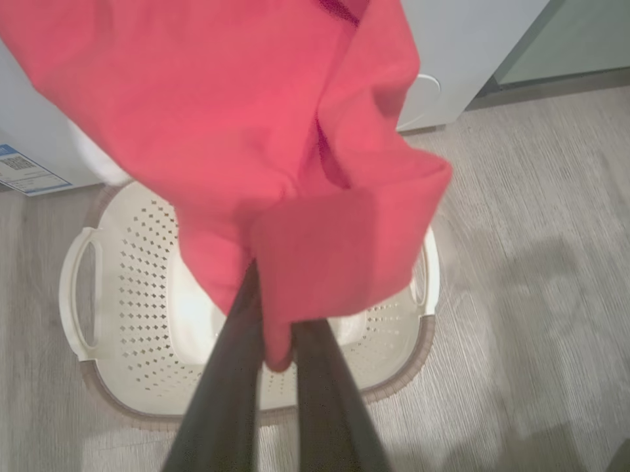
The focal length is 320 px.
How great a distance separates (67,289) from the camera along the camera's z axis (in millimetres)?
266

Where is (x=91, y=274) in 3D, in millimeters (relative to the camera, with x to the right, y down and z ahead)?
(-221, 38, 299)

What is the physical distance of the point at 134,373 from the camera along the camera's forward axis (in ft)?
0.992

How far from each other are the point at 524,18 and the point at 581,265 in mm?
331

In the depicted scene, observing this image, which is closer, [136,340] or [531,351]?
[136,340]

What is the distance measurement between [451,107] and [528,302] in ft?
0.910

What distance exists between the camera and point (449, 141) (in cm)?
50.9

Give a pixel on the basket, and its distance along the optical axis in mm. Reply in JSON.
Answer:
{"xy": [129, 295], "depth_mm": 347}

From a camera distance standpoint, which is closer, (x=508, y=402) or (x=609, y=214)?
(x=508, y=402)

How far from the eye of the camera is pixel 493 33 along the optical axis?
32.3 centimetres

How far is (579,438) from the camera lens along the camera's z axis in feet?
1.305

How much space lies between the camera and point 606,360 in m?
0.426

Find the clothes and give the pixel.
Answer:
(235, 118)

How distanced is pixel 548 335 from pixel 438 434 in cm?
19.5

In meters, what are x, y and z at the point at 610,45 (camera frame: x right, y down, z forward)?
(0.351, -0.227, 0.399)

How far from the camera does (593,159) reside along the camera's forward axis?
0.509 metres

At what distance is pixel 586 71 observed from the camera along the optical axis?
1.469 feet

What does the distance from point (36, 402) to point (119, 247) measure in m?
0.271
